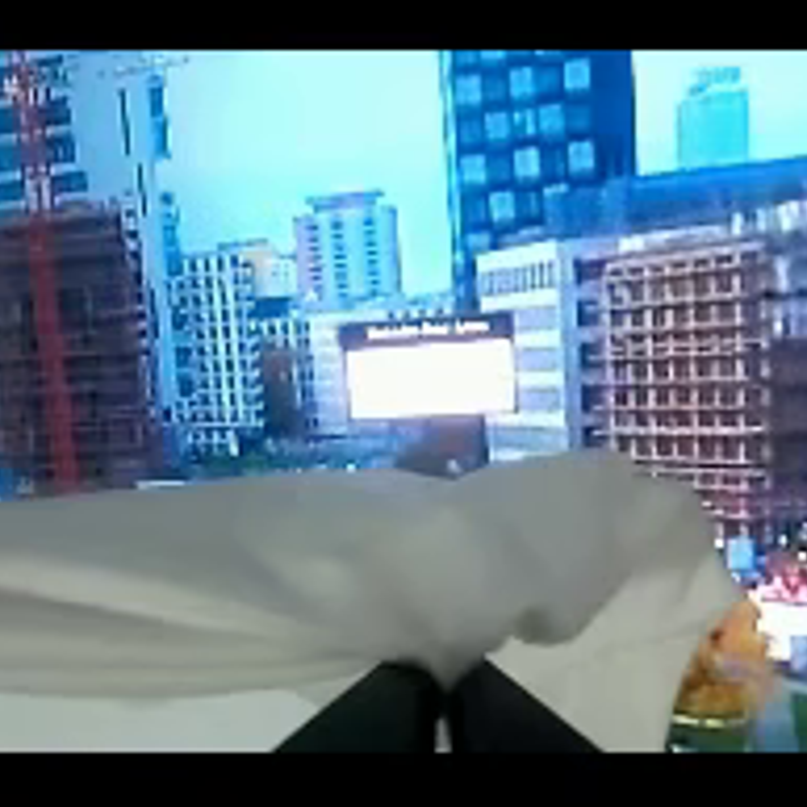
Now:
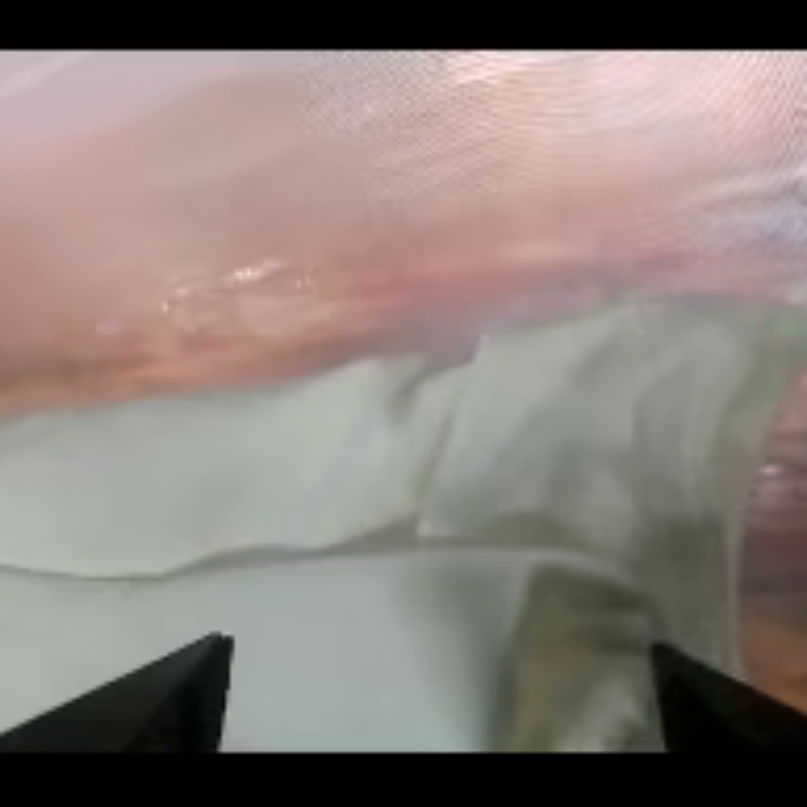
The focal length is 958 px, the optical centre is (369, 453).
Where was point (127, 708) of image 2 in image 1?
on the gripper
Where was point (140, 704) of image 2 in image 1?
on the gripper
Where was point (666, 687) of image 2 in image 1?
on the gripper
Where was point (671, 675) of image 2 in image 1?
on the gripper
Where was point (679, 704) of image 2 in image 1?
on the gripper
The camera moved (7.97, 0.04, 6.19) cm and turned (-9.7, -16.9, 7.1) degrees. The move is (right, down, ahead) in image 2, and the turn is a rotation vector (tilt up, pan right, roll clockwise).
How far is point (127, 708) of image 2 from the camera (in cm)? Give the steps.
Same point in image 1: it moves with the camera, so can't triangulate
Depth by eye ~ 12.6 cm
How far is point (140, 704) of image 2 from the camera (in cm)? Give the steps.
Same point in image 1: it moves with the camera, so can't triangulate
Depth by eye ~ 12.9 cm
